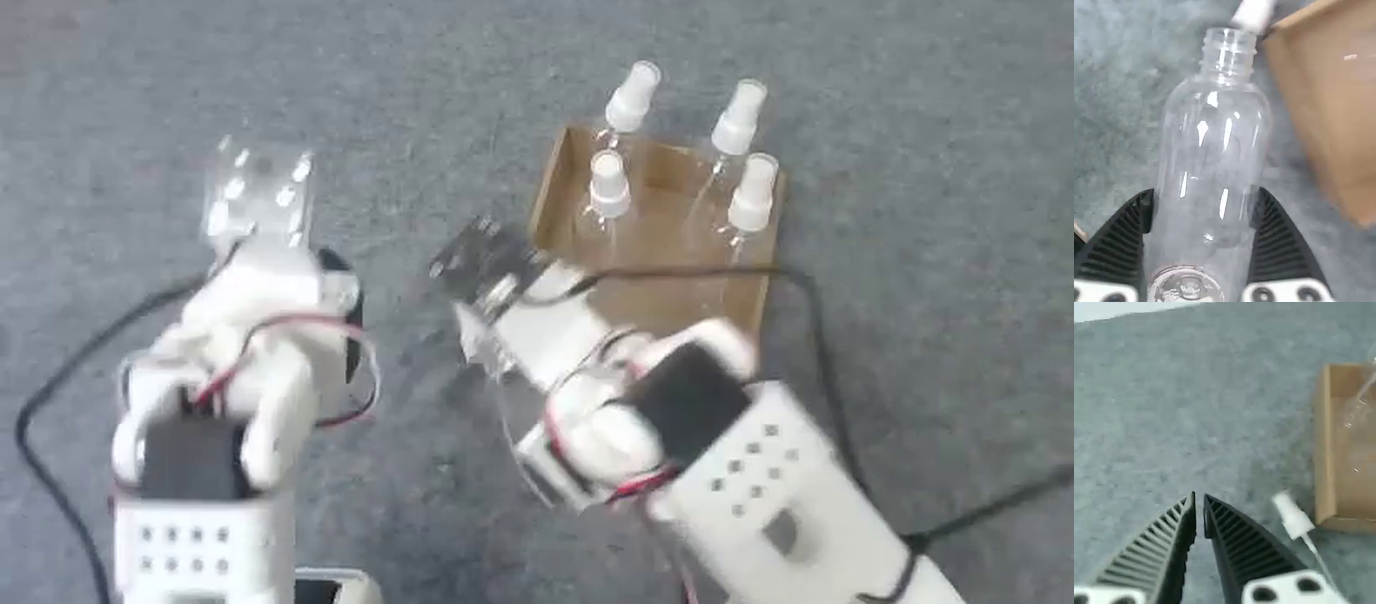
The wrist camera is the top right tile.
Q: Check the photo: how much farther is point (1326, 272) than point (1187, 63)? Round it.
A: About 5 centimeters.
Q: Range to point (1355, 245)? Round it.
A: Depth: 25 centimeters.
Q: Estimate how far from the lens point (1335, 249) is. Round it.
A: It's about 25 centimeters away.
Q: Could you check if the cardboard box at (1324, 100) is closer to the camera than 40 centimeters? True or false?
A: True.
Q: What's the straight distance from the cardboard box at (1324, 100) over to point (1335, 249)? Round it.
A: I'd say 13 centimeters.
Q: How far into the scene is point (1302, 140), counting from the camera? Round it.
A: I'd say 23 centimeters.
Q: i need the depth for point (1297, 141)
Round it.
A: Depth: 23 centimeters.
